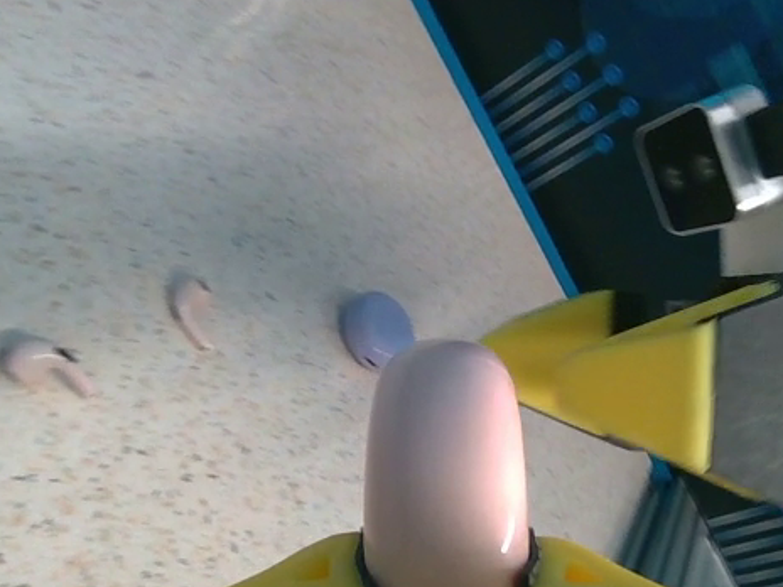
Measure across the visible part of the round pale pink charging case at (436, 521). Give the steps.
True size ≈ 2.0 cm
Endpoints: (363, 521), (529, 521)
Size in pixels = 529 - 363 = 166 px
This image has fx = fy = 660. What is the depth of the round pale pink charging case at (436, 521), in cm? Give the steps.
Distance = focal length · true size / size in pixels = 660 · 2.0 / 166 = 8.0 cm
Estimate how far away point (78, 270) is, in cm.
26.1
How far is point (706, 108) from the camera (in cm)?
21.2
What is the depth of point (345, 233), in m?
0.416
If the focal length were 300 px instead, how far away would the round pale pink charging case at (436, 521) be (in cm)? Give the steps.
Distance = focal length · true size / size in pixels = 300 · 2.0 / 166 = 3.6 cm
